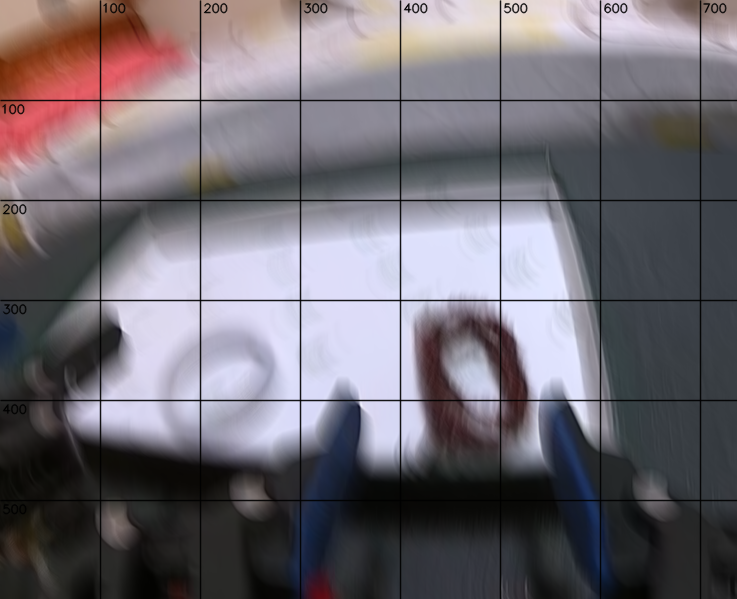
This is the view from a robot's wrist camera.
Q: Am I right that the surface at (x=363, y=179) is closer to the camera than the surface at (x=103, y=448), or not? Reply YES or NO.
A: NO
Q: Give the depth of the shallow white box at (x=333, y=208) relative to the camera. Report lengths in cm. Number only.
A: 32.8
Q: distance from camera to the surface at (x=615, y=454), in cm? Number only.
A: 8.4
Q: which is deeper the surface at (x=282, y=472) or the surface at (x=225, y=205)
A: surface at (x=225, y=205)
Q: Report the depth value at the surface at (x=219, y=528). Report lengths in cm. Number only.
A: 7.2
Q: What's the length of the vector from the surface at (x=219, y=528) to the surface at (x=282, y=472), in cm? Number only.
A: 2.0
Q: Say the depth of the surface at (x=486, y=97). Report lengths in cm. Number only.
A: 44.9
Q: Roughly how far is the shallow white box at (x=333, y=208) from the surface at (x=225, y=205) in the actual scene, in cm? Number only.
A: 8.9
